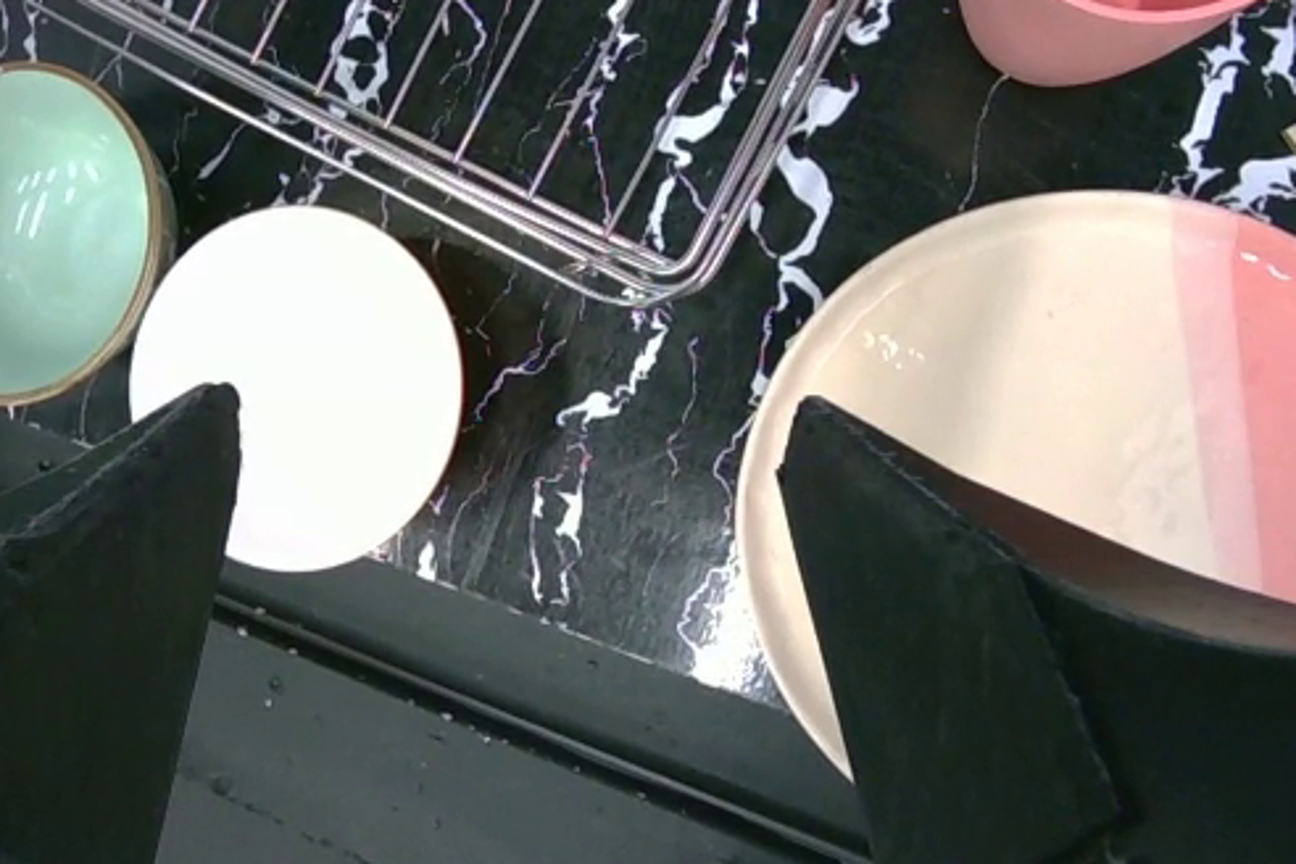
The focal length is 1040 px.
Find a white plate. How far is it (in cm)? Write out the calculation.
Location: (296, 304)
Edge pixels: (206, 236), (402, 526)
Span in the image = sqrt((402 - 206)^2 + (526 - 236)^2) = 350 px
True span ≈ 11.7 cm
Distance = focal length * true span / span in the image = 1040 * 11.7 / 350 = 34.8 cm
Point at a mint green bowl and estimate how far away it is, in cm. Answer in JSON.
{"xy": [19, 222], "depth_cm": 39.8}
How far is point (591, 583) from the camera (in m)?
0.360
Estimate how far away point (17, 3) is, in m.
0.442
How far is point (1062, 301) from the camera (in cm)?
31.8
